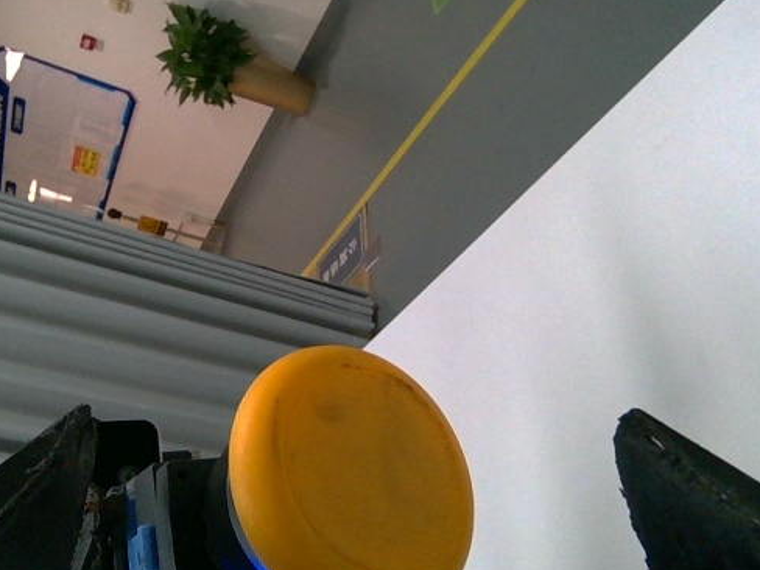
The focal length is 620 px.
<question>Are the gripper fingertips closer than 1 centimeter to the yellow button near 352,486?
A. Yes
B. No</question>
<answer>B</answer>
